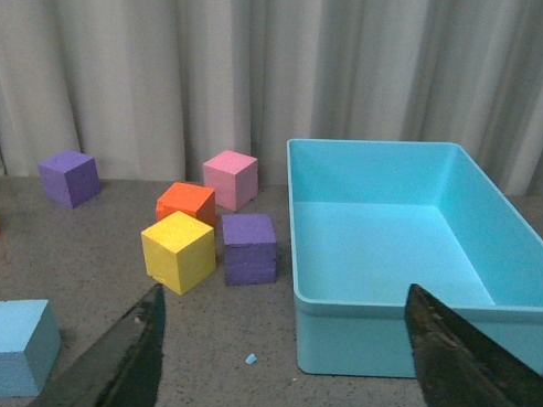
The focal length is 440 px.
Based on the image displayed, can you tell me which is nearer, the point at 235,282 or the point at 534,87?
the point at 235,282

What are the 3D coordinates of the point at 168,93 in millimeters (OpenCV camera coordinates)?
(-157, -168, 656)

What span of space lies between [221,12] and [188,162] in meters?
0.255

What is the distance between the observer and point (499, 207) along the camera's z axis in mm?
505

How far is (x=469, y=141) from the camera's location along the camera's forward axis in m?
0.696

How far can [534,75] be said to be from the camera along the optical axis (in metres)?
0.671

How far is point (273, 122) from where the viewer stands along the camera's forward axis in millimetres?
718

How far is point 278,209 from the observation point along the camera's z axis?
661 millimetres

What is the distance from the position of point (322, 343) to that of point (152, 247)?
0.214 metres

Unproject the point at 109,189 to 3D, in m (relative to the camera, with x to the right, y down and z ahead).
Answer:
(-0.259, -0.023, 0.687)

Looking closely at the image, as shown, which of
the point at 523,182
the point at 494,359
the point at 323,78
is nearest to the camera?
the point at 494,359

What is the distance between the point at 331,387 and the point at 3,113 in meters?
0.629

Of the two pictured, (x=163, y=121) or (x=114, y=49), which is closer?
(x=114, y=49)

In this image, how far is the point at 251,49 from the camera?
2.099ft

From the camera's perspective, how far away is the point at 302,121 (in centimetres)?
69.4

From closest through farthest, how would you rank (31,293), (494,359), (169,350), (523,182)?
(494,359)
(169,350)
(31,293)
(523,182)

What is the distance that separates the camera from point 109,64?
2.069 ft

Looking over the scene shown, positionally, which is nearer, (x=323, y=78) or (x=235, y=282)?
(x=235, y=282)

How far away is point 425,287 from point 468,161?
187mm

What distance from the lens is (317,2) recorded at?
1.969 ft

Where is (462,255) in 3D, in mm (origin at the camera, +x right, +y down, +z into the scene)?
(241, 66, 573)

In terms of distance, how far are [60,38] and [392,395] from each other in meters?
0.626

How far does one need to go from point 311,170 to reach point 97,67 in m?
0.357
